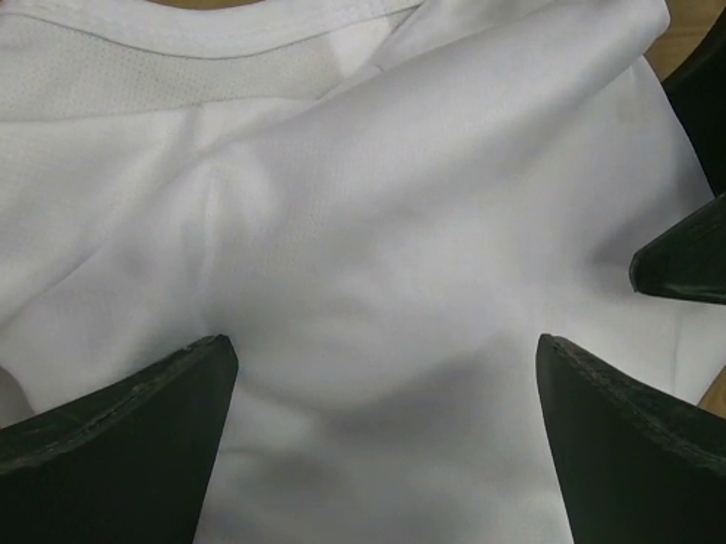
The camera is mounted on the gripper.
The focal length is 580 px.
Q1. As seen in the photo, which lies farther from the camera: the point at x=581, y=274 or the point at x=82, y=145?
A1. point at x=581, y=274

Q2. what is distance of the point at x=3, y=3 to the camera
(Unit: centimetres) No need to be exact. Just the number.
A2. 14

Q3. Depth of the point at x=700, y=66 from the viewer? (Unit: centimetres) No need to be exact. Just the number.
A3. 21

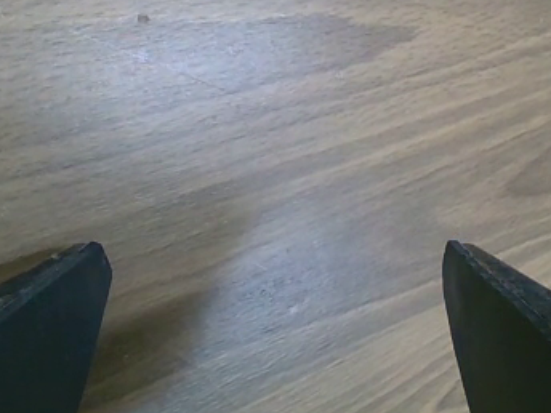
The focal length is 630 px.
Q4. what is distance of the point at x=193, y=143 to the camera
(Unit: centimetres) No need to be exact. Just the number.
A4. 17

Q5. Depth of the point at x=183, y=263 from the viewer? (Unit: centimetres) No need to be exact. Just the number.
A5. 17

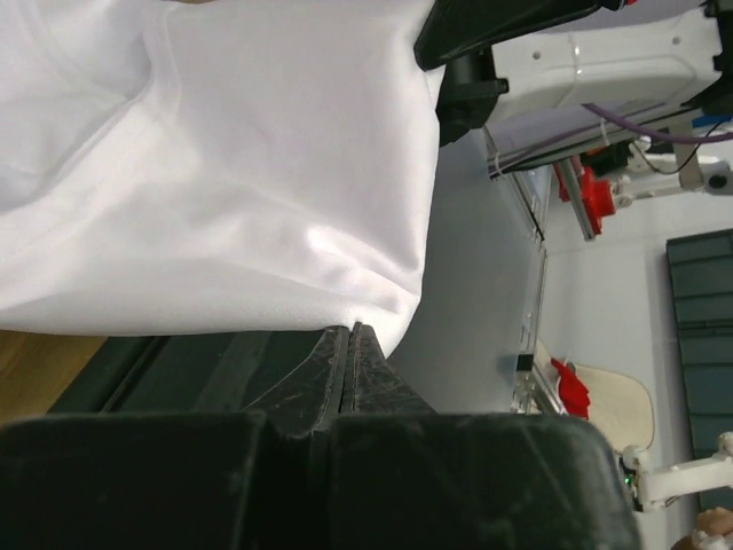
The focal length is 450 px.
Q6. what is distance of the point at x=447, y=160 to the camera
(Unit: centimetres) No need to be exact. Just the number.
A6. 63

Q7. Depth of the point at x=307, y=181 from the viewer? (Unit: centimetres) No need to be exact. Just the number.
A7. 21

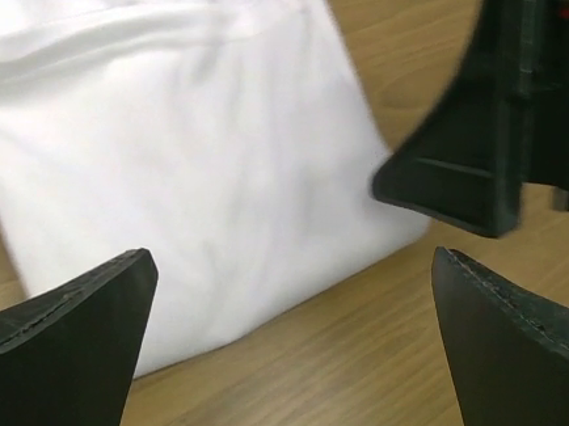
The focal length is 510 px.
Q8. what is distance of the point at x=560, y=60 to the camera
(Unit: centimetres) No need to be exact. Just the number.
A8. 19

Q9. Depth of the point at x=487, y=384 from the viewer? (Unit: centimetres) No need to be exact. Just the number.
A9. 11

